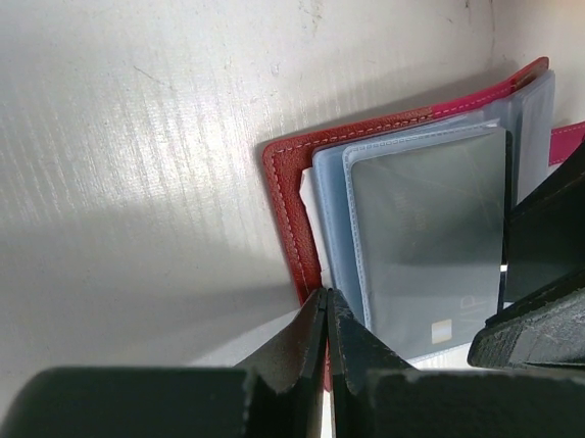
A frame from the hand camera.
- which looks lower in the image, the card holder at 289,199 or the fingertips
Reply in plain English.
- The fingertips are lower in the image.
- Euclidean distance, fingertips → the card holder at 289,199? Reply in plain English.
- I estimate 40 mm.
